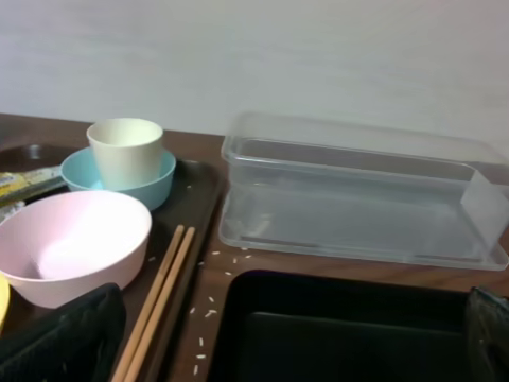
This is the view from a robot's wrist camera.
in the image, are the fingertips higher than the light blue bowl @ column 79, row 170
no

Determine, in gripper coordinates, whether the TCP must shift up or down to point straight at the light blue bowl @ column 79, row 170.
down

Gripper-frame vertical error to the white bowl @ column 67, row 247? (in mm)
down: 109

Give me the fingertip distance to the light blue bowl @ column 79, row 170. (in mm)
376

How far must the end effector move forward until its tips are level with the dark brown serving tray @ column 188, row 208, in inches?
11.3

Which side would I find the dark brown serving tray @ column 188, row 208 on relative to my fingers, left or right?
left

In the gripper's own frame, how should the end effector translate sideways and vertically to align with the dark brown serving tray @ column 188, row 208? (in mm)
left: 121, then down: 118

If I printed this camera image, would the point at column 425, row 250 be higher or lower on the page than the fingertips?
higher

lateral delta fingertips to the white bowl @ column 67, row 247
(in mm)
left: 206

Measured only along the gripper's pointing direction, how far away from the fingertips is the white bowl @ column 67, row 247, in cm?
19.1

